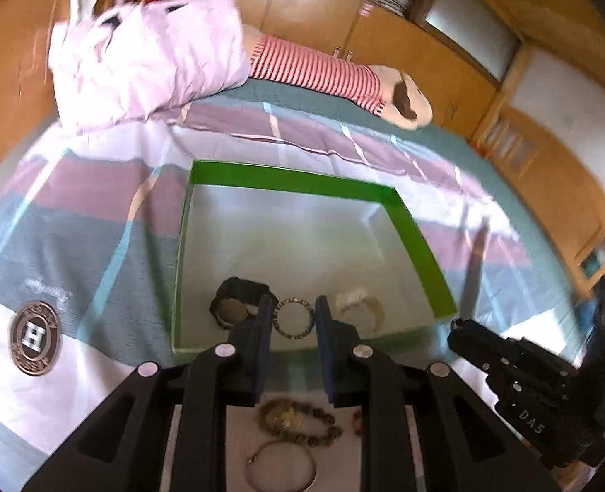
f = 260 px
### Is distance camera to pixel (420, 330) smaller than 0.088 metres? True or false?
False

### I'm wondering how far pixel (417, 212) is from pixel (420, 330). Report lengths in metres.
Roughly 0.315 metres

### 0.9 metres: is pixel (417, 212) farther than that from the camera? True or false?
False

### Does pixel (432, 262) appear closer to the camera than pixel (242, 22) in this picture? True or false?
True

